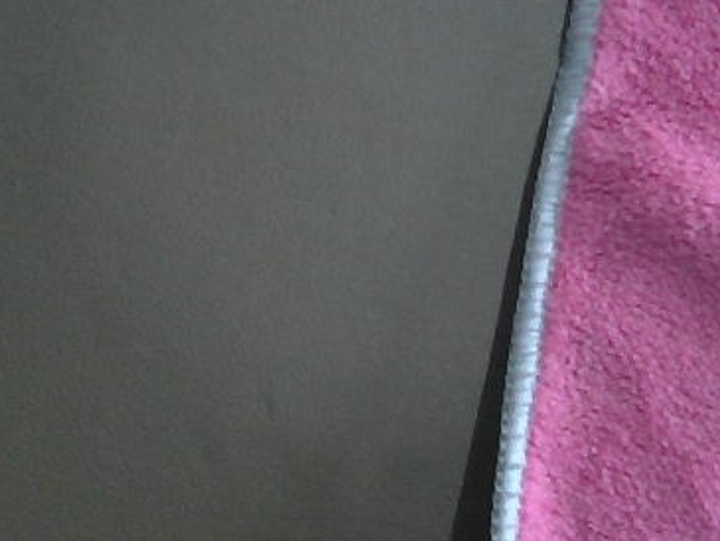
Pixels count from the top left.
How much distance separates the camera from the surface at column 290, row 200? About 7.1 inches from the camera.
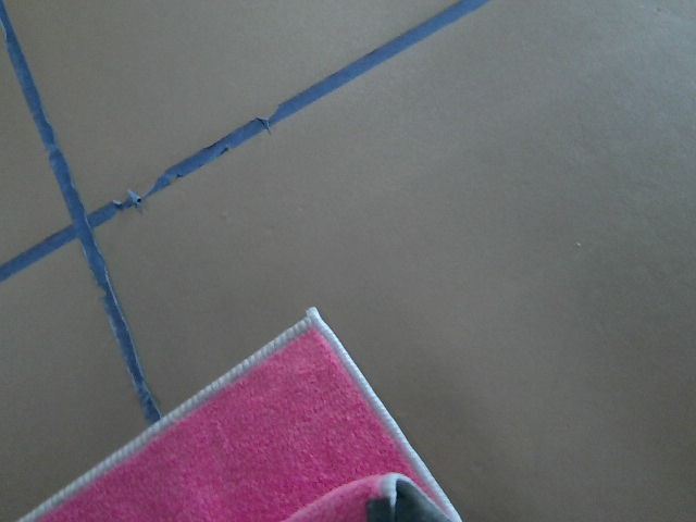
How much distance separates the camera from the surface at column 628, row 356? About 9.6 inches from the camera.
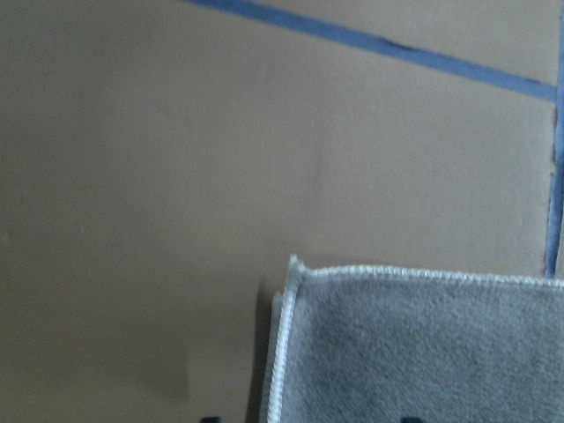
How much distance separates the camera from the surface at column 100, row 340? About 6.5 inches from the camera.
